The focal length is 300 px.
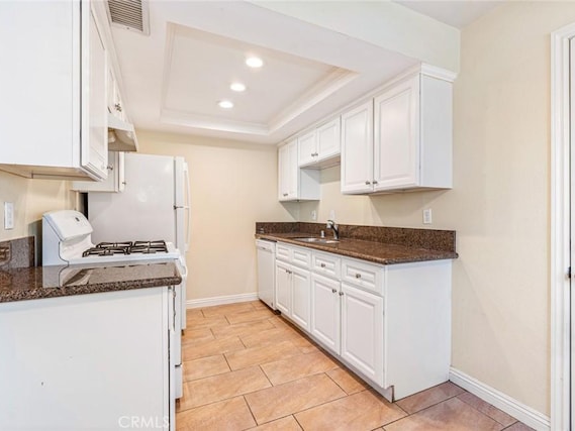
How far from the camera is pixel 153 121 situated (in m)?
3.31

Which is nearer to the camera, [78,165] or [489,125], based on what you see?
[78,165]

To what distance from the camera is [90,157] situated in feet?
4.36

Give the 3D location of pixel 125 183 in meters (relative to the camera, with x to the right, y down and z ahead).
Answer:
(-1.42, -0.29, 2.76)

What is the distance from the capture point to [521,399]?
1.70 meters

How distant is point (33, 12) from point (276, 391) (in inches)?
90.2

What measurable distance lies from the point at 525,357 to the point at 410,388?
0.70 metres

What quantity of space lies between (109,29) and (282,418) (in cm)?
236

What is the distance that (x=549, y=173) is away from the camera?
1576 mm

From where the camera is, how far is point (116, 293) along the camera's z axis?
49.4 inches

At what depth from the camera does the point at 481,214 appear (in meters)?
1.92

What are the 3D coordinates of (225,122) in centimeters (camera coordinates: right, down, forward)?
(-72, -110, 366)

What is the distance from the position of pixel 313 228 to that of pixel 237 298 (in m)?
1.37

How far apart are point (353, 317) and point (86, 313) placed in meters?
1.59

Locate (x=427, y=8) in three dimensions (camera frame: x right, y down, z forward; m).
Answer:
(0.88, -1.29, 1.86)

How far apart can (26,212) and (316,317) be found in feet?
6.84

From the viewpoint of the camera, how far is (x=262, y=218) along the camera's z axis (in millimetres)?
4241

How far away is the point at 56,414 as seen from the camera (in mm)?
1190

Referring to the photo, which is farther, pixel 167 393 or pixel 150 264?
pixel 150 264

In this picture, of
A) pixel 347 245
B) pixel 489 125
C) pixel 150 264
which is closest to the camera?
pixel 150 264

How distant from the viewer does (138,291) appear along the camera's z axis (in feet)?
4.21

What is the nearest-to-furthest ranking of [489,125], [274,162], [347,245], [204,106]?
[489,125]
[347,245]
[204,106]
[274,162]
